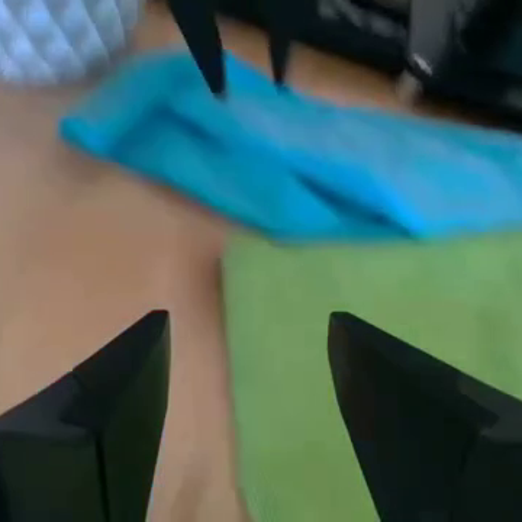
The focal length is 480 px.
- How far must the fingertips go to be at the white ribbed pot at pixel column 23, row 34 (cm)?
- roughly 20.4 cm
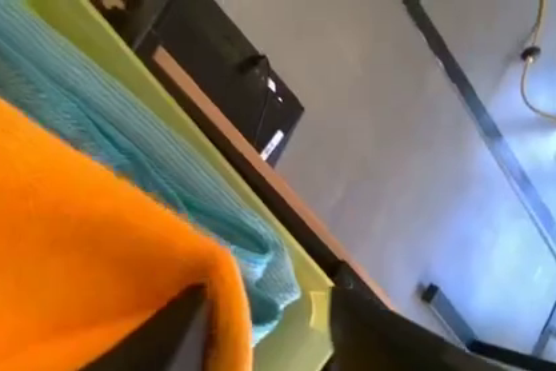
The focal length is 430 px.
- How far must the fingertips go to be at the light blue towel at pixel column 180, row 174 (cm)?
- roughly 6.7 cm
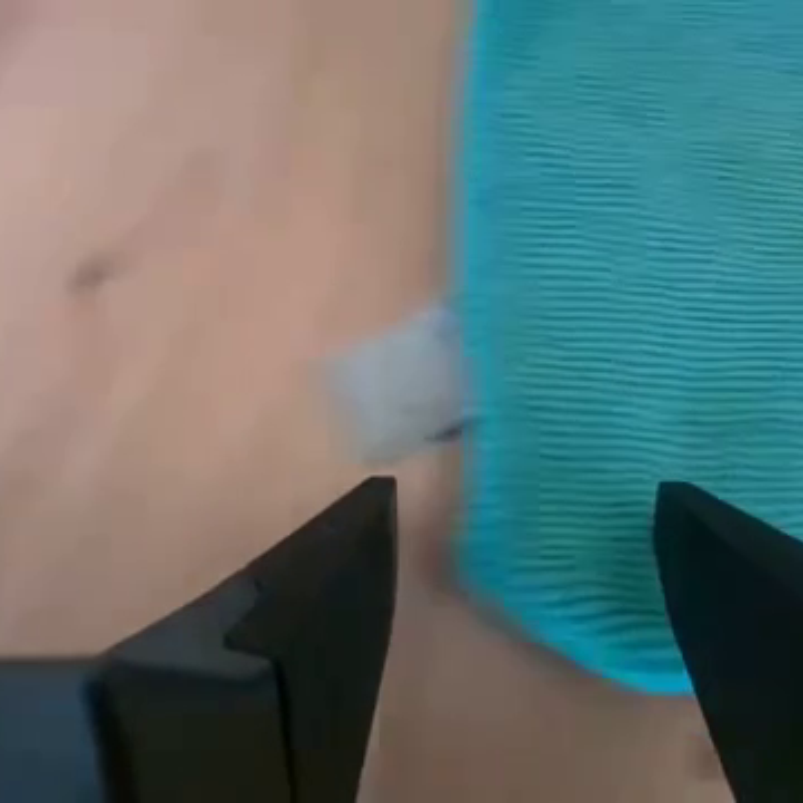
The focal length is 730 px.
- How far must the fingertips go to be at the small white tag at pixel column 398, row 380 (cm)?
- roughly 3.2 cm
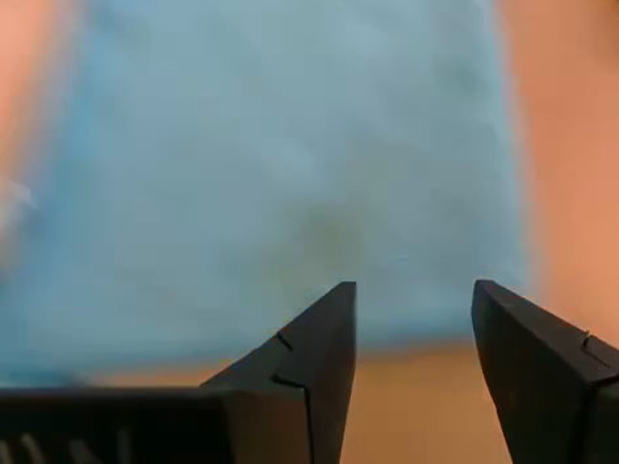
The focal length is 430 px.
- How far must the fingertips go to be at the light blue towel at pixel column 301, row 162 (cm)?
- roughly 8.2 cm
